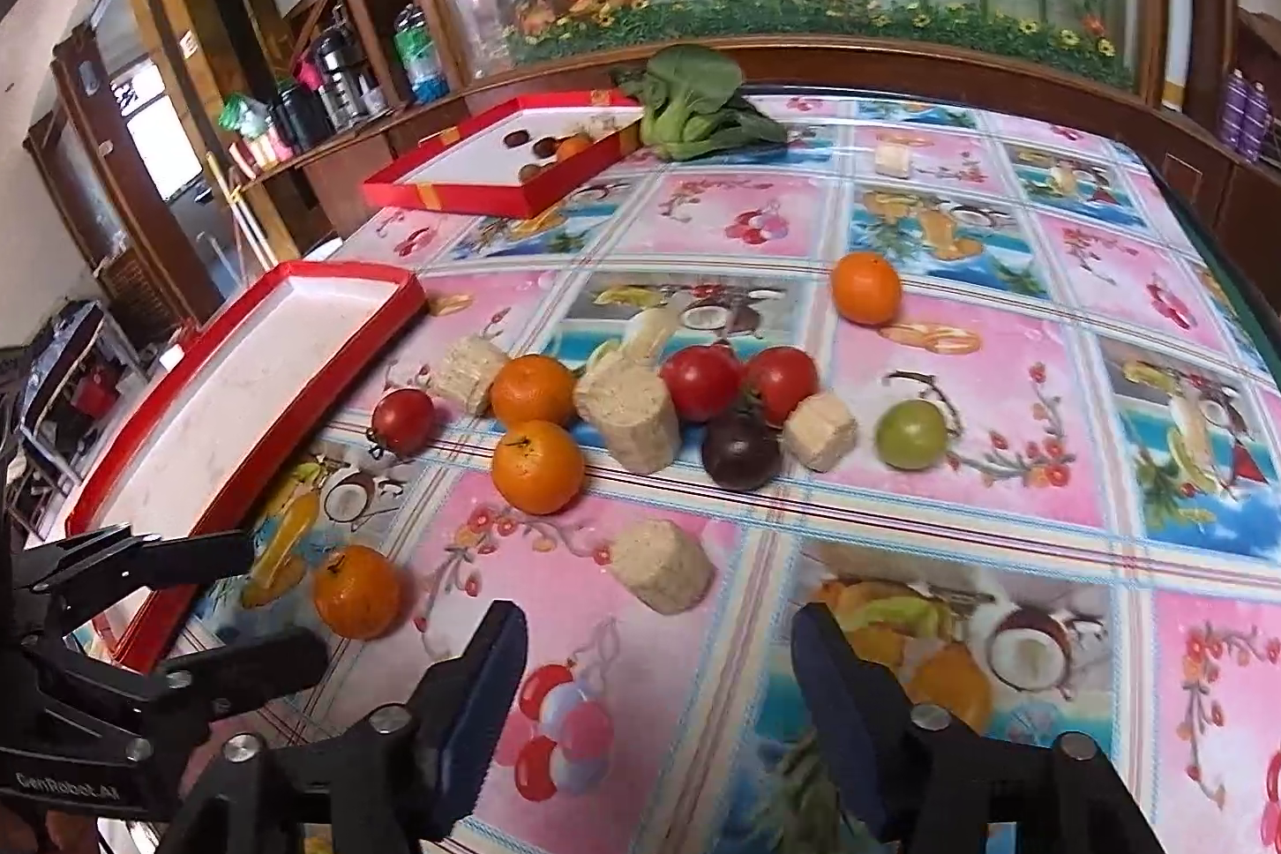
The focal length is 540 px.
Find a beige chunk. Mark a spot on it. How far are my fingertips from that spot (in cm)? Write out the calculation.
Where the fingertips would meet: at (660, 620), depth ≈ 12.9 cm
Beige chunk: at (662, 566), depth ≈ 15.9 cm
Ahead = object depth − fingertip depth = 15.9 − 12.9 = 3.0 cm
Right of the fingertips ≈ 0.1 cm
Down from the fingertips ≈ -0.8 cm
Straight-line distance = √(ahead² + right² + down²) = √(3.0² + 0.1² + (-0.8)²) = 3.1 cm
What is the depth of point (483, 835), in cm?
13.4
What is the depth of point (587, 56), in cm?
106.0
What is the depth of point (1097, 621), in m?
0.138
